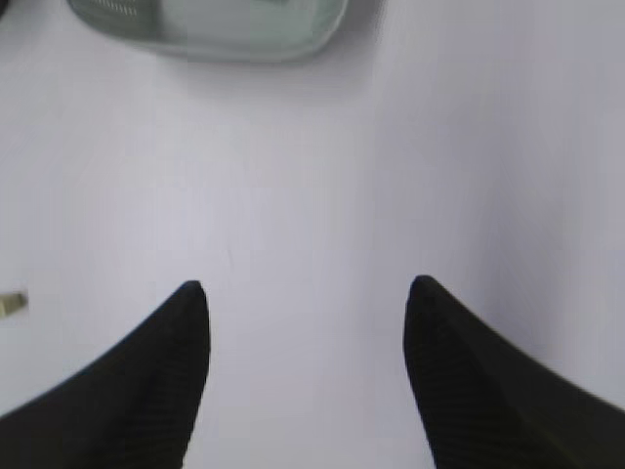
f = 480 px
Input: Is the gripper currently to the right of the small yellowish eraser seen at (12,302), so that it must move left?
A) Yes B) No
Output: A
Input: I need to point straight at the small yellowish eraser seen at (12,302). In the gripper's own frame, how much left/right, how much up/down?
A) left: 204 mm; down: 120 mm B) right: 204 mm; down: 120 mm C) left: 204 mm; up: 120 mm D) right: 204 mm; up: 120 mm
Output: A
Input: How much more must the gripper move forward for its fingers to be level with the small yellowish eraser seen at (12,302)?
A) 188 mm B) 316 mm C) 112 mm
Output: A
